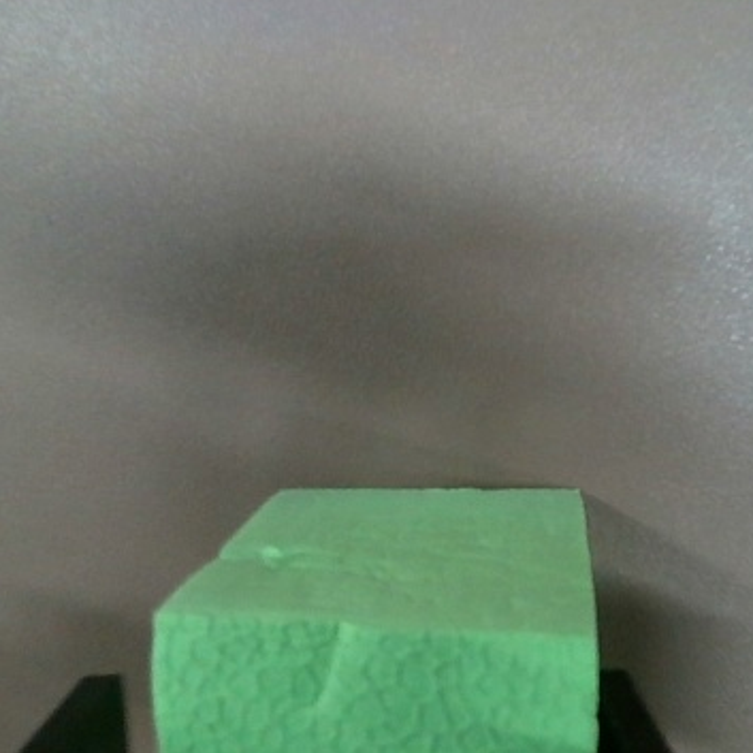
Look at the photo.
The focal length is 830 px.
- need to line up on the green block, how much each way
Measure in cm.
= 0.6 right, then 3.2 up
